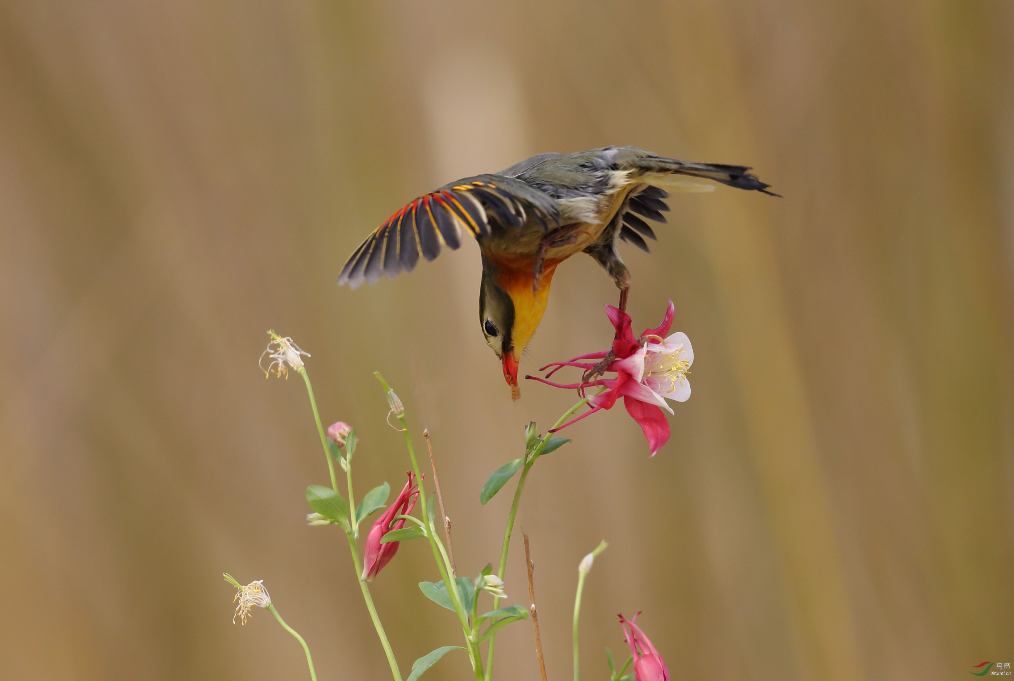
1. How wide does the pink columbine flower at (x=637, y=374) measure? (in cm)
5 centimetres
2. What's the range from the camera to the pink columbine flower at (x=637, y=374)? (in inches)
9 inches
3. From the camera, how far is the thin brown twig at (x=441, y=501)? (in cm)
22 centimetres
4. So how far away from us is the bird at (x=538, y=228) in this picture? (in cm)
25 centimetres
